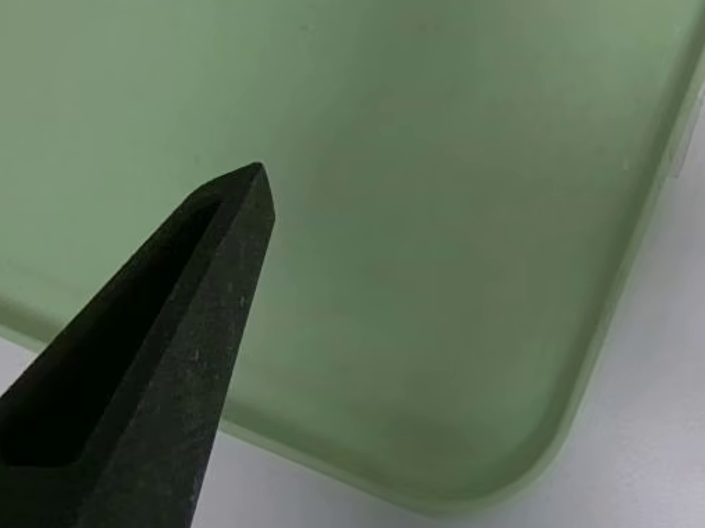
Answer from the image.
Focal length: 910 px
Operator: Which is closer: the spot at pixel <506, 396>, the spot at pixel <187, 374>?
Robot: spot at pixel <187, 374>
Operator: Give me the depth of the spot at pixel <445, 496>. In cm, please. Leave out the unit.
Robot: 24
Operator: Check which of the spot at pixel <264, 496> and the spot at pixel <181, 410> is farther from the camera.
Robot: spot at pixel <264, 496>
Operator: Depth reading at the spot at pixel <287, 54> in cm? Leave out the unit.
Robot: 27
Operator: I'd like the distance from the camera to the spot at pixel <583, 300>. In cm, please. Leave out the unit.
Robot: 24
